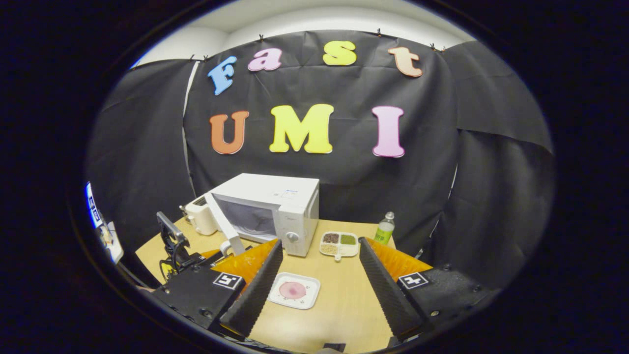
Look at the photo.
The pink food slice at column 293, row 290 or the spot at column 333, row 237, farther from camera?
The spot at column 333, row 237.

What's the range from the camera to the spot at column 303, row 273? Give it in centimetres.
Approximately 46.6 cm.

What's the range from the camera to the spot at column 409, row 154? Give it in centimetres.
Approximately 71.9 cm.

How far is the pink food slice at column 293, row 290 away from the spot at column 263, row 135? Give it in centimetres.
Approximately 87.1 cm.

Check whether the distance from the camera to the spot at column 263, row 135 exceeds 100 cm.
Nope.

How far away from the viewer does the spot at column 326, row 62 sit? Give it in centimetres.
Approximately 64.9 cm.

